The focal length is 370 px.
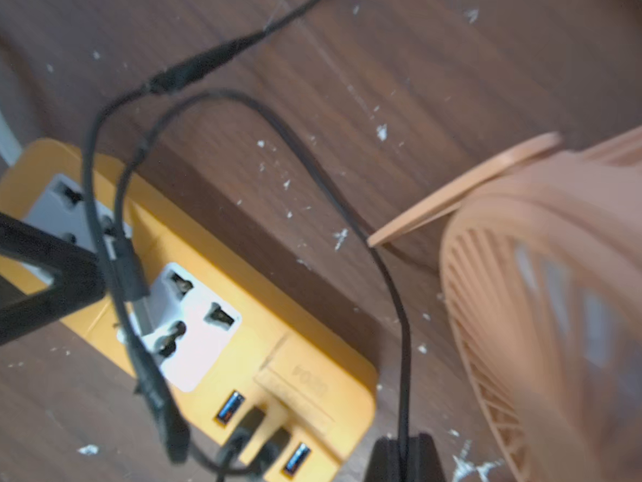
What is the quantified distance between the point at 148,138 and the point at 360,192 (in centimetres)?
9.9

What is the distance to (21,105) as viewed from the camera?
19.2cm

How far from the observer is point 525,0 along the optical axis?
161 mm

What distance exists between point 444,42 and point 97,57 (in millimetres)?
159

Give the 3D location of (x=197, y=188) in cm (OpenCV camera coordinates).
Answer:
(-5.4, -2.2, 18.0)

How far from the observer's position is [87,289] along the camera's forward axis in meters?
0.14

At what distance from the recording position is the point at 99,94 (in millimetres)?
187

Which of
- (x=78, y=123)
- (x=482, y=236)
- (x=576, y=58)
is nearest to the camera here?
(x=482, y=236)

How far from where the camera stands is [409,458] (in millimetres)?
77

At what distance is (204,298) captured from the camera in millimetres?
146

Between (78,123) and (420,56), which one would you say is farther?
(78,123)

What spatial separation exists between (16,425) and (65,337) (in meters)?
0.04

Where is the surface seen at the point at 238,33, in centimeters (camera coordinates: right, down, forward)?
(-3.5, -8.8, 17.9)

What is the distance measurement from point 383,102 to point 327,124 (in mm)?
28

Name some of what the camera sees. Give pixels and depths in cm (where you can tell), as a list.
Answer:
- thin black cable (405, 350)
- orange-yellow power strip (192, 329): 14.6 cm
- black USB plug (129, 271): 14.2 cm

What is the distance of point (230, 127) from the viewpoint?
0.18 metres

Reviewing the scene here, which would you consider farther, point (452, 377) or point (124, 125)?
point (124, 125)

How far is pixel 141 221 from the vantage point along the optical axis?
15.1cm
